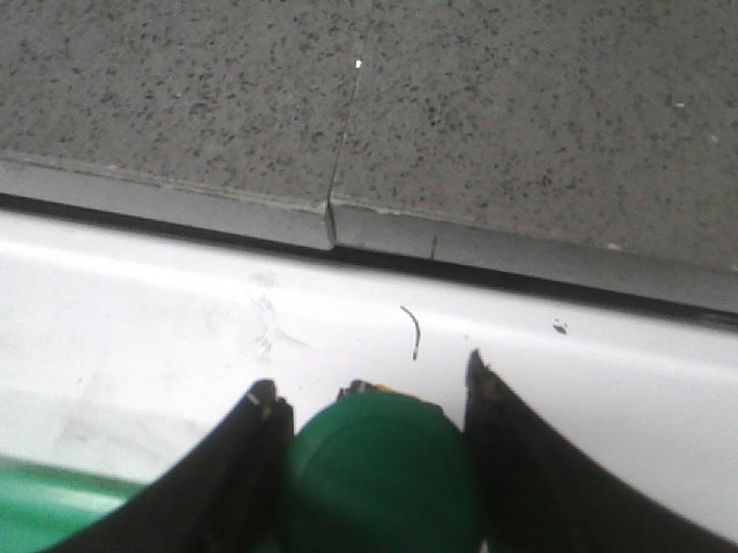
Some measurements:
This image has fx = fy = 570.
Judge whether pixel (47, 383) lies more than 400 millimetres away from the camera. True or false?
False

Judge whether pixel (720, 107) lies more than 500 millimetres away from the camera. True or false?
False

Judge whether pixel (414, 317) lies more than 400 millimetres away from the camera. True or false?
False

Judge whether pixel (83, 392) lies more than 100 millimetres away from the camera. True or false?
True

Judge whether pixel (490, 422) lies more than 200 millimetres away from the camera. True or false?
False

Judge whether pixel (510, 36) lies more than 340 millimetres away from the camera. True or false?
False

